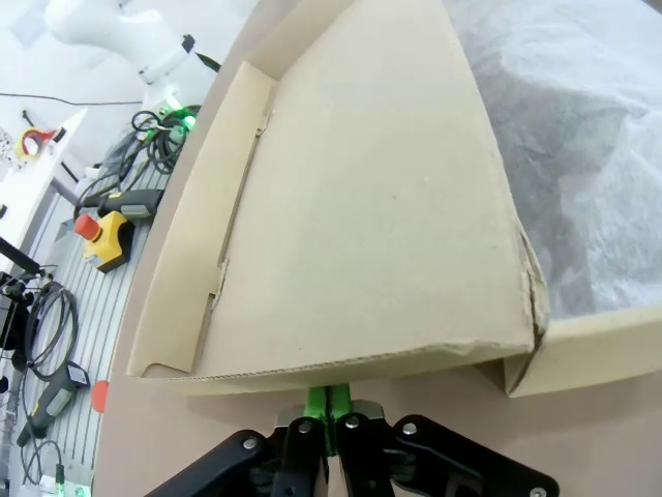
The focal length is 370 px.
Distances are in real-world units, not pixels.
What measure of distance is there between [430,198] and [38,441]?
73.4 cm

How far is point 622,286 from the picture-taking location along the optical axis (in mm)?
103

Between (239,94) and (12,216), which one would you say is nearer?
(239,94)

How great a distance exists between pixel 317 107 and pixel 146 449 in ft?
0.93

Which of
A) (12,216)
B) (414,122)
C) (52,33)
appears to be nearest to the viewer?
(414,122)

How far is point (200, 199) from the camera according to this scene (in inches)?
10.45

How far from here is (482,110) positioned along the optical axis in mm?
116

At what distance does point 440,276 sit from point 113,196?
70.1cm

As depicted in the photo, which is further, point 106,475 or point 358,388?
point 106,475

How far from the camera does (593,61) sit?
142 mm

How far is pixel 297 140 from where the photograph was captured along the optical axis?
9.12 inches

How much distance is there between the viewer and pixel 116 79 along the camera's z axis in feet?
4.98

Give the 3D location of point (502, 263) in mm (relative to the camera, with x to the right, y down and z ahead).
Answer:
(45, 1, 92)

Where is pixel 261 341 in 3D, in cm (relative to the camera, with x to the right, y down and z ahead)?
(-3.3, 3.9, 17.6)

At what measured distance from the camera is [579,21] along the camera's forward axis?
0.16m

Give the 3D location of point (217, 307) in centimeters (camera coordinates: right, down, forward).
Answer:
(-7.5, 3.2, 24.5)

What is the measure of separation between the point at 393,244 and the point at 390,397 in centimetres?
11.0

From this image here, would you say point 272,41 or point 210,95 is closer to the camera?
point 272,41

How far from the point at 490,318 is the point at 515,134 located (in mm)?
138

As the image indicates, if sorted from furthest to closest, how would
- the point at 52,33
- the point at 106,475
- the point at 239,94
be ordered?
the point at 52,33
the point at 239,94
the point at 106,475

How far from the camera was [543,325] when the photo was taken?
81 mm

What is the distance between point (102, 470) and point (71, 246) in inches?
25.41

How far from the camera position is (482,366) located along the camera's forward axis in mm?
191
